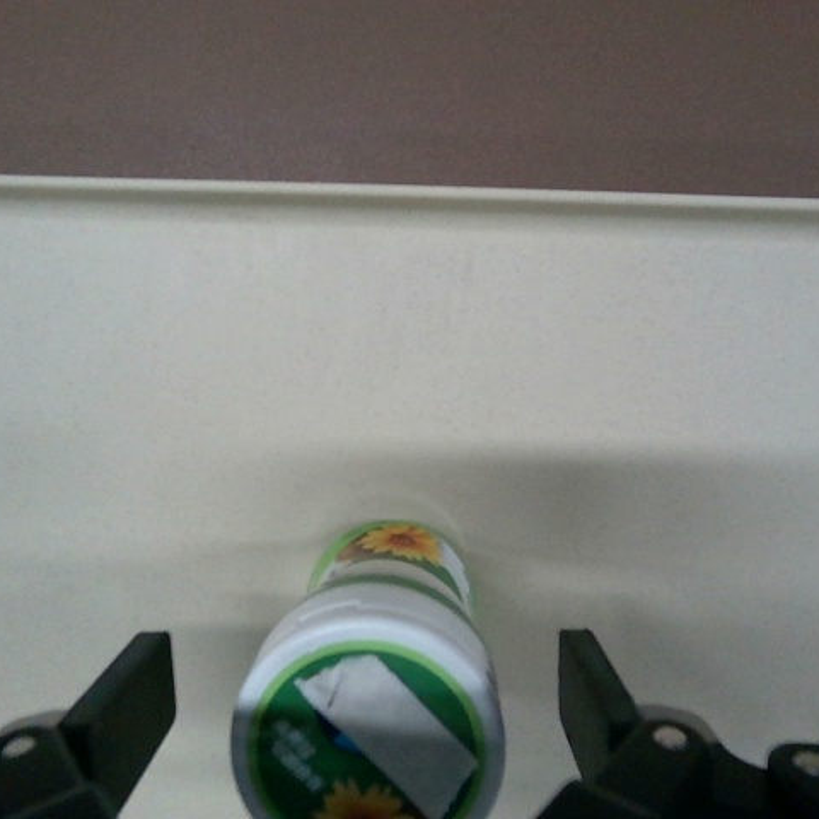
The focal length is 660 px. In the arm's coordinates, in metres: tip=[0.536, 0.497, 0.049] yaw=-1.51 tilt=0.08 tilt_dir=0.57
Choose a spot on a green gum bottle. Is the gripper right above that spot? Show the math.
Green gum bottle: at (369, 691)
Going straight down, the gripper lands at: (369, 636)
Error right in the image ≈ 0.003 m
Error up in the image ≈ 0.002 m
Image right, in the arm's axes = (cos(yaw), sin(yaw)) = (cos(-1.51), sin(-1.51)) = (0.061, -0.998)
Image up, in the arm's axes = (-sin(yaw), cos(yaw)) = (0.998, 0.061)
Move = error right * image right + error up * image up = 0.003 * (0.061, -0.998) + 0.002 * (0.998, 0.061) = (0.002, -0.003) m
New position = tip + move = (0.536, 0.497) + (0.002, -0.003) = (0.538, 0.494) m
Distance to move = sqrt(0.002^2 + (-0.003)^2) = 0.004 m
Lined up (within 0.02 m)? 0.004 < 0.02, so yes
